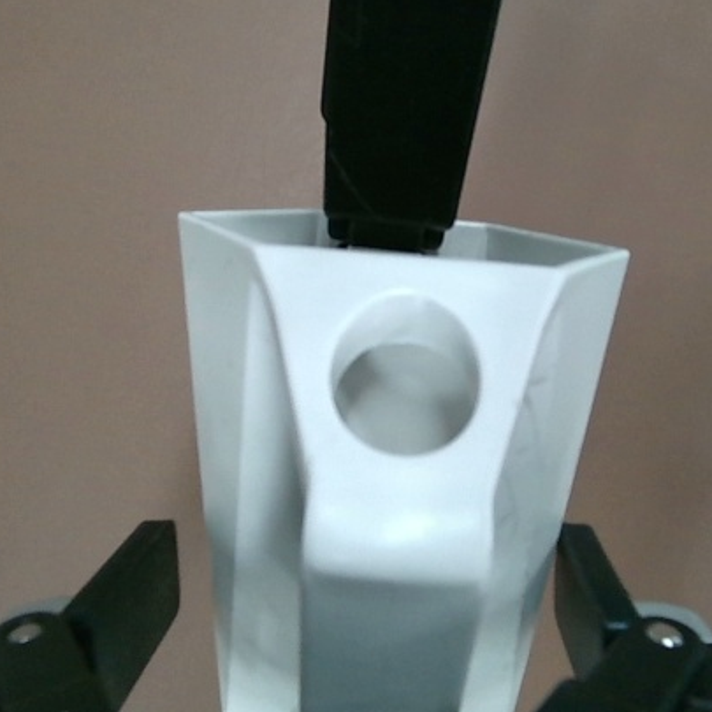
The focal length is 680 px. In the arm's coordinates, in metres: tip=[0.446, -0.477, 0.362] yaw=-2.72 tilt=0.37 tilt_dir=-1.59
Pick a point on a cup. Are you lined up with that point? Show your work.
Cup: pixel (392, 480)
Going straight down, the gripper lands at: (365, 567)
Offset right in the image: about -0.002 m
Offset up in the image: about 0.021 m
Image right, in the arm's axes = (cos(yaw), sin(yaw)) = (cos(-2.72), sin(-2.72)) = (-0.912, -0.409)
Image up, in the arm's axes = (-sin(yaw), cos(yaw)) = (0.409, -0.912)
Move = offset right * image right + offset up * image up = -0.002 * (-0.912, -0.409) + 0.021 * (0.409, -0.912) = (0.010, -0.018) m
Target = tip + move = (0.446, -0.477) + (0.010, -0.018) = (0.456, -0.495) m
Length of the move = sqrt(0.010^2 + (-0.018)^2) = 0.021 m
Lined up (within 0.02 m)? 0.021 >= 0.02, so no
